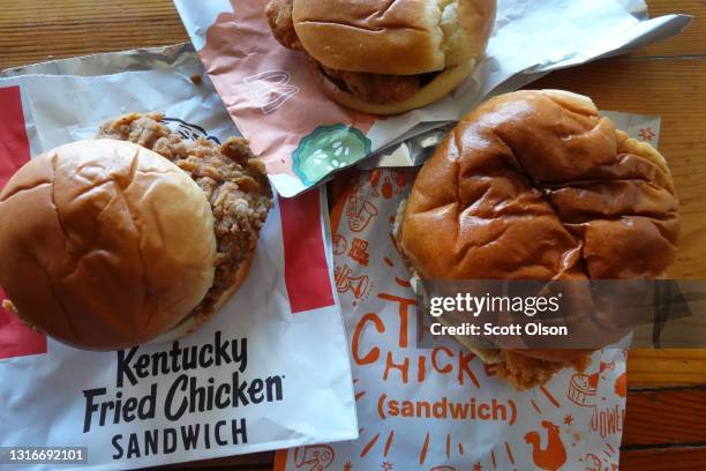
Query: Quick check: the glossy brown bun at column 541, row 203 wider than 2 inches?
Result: yes
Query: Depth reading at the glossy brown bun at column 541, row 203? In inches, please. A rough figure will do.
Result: Around 14 inches.
